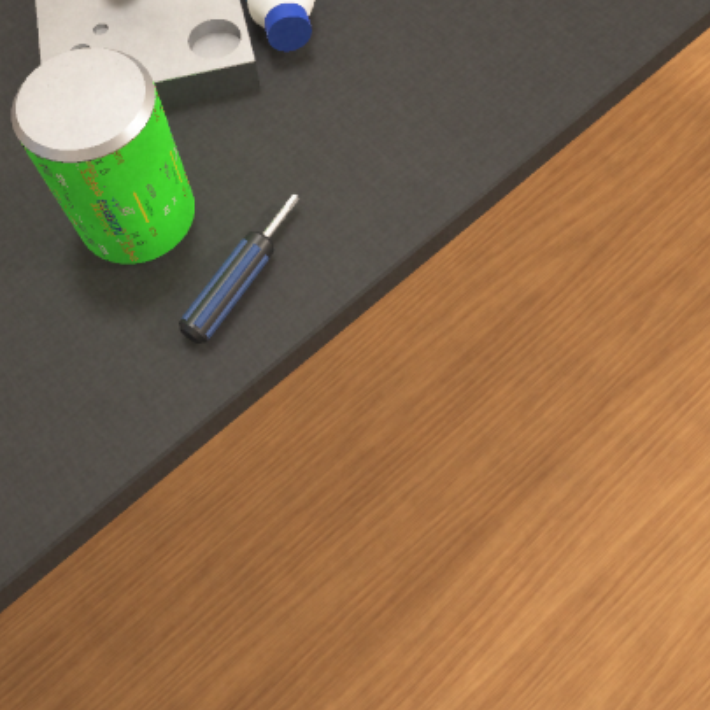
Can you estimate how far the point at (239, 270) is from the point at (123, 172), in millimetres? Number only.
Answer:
88
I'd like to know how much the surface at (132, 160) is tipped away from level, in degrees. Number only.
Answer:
90
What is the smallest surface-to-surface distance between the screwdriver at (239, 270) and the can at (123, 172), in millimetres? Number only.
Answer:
35
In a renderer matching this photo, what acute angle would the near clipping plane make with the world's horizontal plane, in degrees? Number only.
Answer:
23
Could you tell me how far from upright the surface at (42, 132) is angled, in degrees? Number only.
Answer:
89
